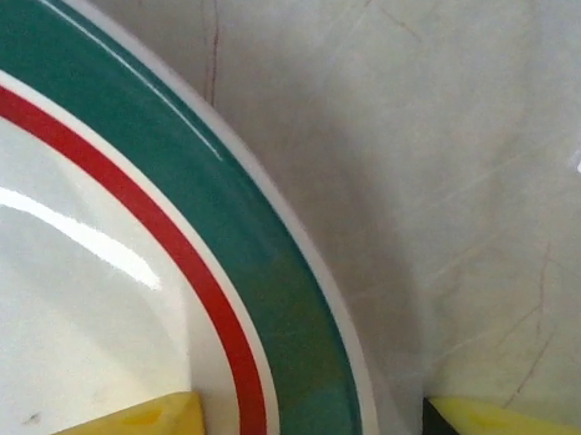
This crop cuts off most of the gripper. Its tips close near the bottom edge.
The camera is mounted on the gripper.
Q: Which way should you move, and how far in each direction, so you point directly at the teal-rimmed plate at x=61, y=242? Measure in centimeters.
A: left 4.2, then up 3.5
Q: Find the distance between the teal-rimmed plate at x=61, y=242 and the camera. Measure in centimeters. Just the number.
A: 8.1
